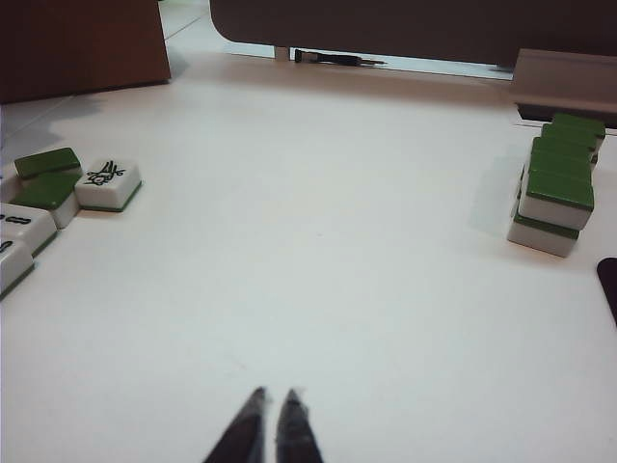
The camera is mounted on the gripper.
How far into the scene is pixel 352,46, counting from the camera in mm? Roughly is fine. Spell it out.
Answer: six hundred twenty-one millimetres
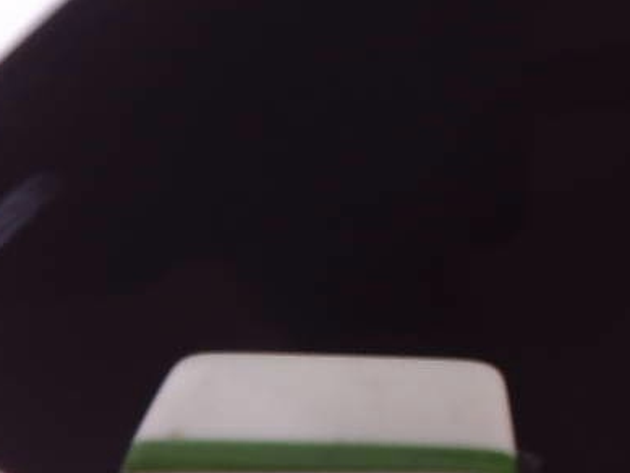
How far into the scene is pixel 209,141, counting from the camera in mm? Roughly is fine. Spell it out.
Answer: one hundred fifty-nine millimetres
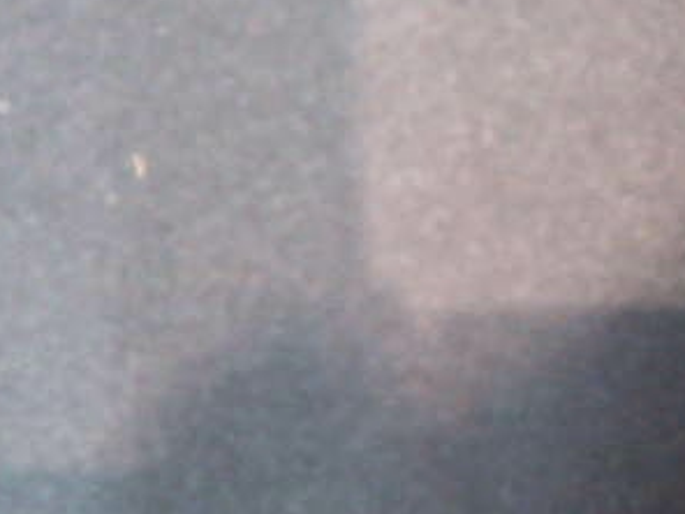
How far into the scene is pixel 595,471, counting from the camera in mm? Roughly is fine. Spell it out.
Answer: ninety-seven millimetres
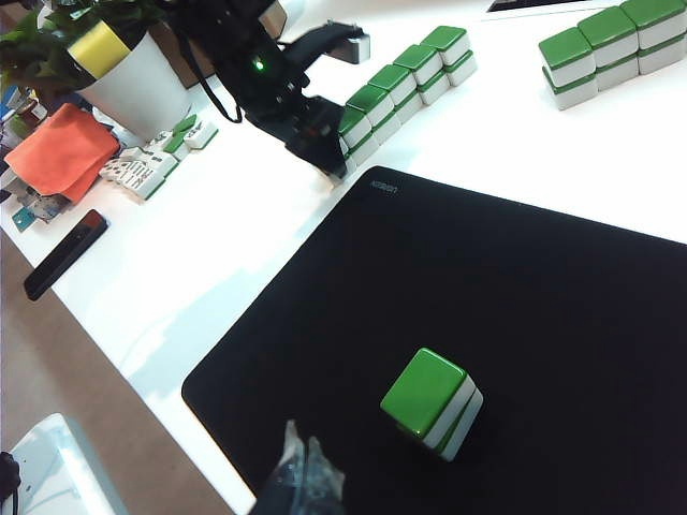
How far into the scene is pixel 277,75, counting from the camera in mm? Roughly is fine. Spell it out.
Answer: four hundred seventeen millimetres
